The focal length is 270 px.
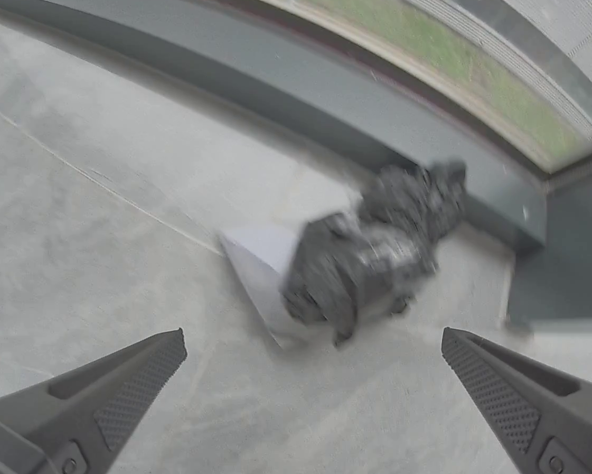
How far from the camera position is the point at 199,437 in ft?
0.580

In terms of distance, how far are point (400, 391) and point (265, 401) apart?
4.34 inches

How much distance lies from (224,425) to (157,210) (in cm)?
16.8

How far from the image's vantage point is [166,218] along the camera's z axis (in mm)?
200

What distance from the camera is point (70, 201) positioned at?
0.610 feet

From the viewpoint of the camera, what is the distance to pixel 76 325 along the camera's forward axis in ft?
0.567

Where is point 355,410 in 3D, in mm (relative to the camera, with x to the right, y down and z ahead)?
(45, 140, 201)

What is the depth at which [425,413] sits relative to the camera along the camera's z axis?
8.24 inches

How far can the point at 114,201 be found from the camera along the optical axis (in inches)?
7.63

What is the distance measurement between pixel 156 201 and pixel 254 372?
148mm

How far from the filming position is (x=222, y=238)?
0.204 meters

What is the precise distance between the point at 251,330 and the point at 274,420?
0.072 m

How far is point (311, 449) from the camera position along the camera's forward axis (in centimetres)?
18.9

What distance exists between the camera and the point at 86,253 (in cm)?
18.3

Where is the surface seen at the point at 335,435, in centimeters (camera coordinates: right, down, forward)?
(2.9, 15.8, 19.4)

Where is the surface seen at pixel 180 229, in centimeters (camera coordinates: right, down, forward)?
(-8.8, -0.4, 20.1)

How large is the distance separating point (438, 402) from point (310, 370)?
0.414 ft

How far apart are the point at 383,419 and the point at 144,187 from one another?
0.269m
